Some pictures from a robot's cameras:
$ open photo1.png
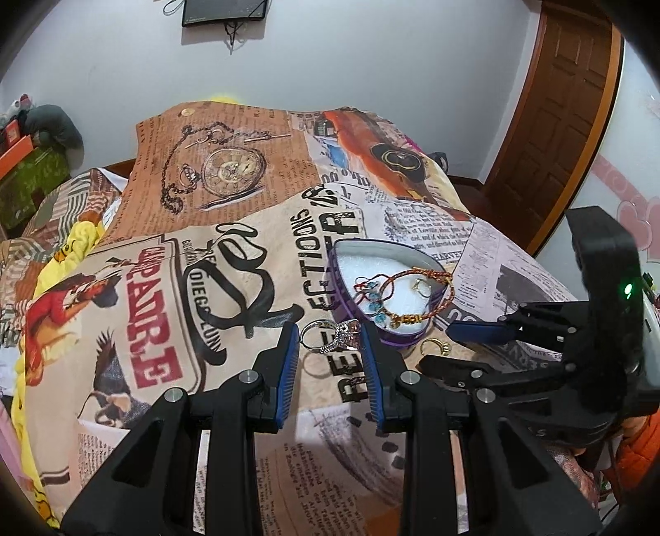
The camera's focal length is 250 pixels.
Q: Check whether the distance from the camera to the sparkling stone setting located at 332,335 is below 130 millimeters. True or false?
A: false
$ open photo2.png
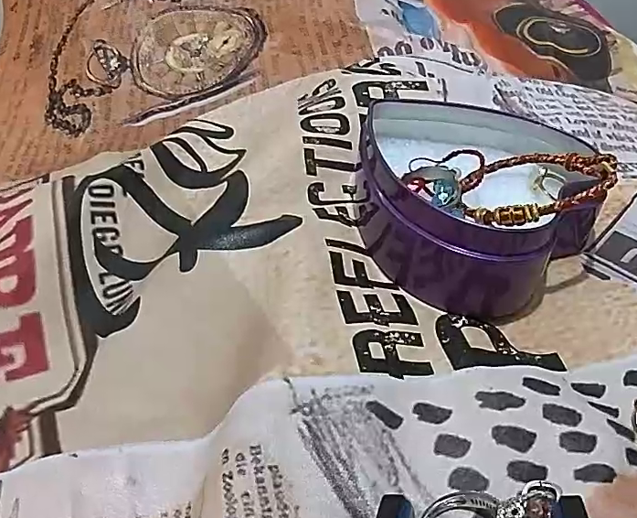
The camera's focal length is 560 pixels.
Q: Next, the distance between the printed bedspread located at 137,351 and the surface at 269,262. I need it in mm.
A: roughly 52 millimeters
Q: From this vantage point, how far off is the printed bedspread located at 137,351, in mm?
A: roughly 174 millimeters
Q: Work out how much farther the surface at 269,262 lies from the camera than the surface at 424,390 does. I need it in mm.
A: roughly 40 millimeters
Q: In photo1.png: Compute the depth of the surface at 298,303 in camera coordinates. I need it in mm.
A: roughly 190 millimeters
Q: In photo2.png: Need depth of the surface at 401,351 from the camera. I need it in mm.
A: roughly 157 millimeters
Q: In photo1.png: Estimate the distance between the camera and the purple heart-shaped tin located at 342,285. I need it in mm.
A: roughly 171 millimeters
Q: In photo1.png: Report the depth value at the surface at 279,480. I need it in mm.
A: roughly 96 millimeters
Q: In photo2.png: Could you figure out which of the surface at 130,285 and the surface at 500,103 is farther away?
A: the surface at 500,103
